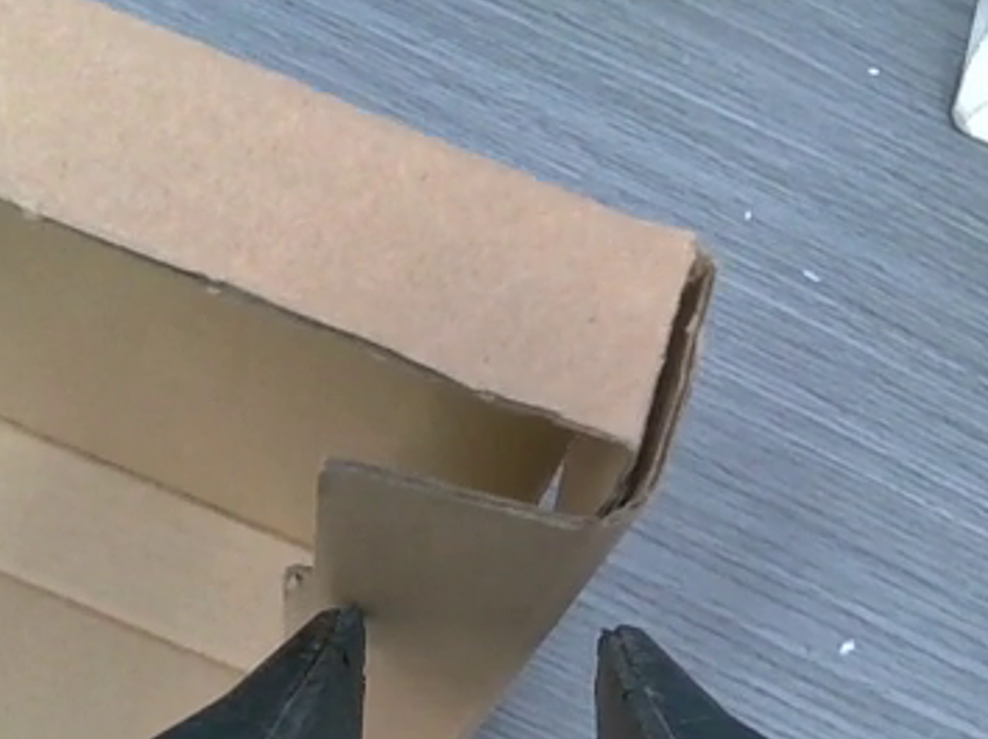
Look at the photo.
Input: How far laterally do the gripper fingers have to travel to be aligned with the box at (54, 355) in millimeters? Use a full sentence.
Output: The horizontal offset in the image from the tool tip to the box is 73 millimeters to the left.
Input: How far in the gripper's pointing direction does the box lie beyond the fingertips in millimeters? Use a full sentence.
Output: Moving straight along its axis, the tool tip reaches the level of the box after 59 millimeters.
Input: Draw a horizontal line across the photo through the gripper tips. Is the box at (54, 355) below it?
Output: No.
